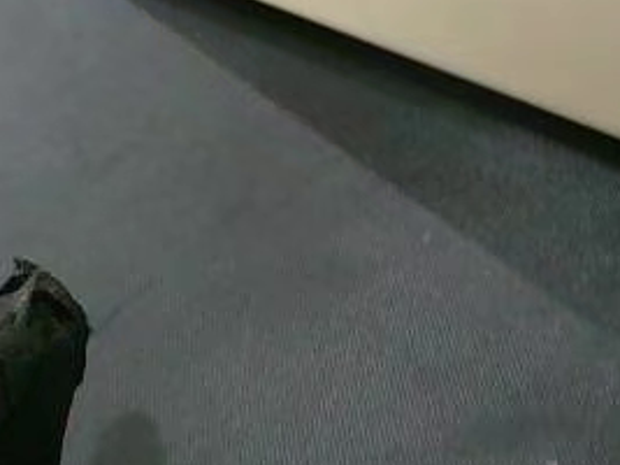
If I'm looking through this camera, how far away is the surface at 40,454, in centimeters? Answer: 9.0 cm from the camera.
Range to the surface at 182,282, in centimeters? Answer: 14.2 cm or so.
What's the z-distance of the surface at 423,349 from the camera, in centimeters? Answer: Estimated at 12.5 cm.
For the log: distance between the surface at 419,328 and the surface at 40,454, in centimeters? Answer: It's about 5.6 cm.
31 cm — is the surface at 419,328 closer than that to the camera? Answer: yes
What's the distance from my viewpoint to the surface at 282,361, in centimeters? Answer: 12.9 cm or so.
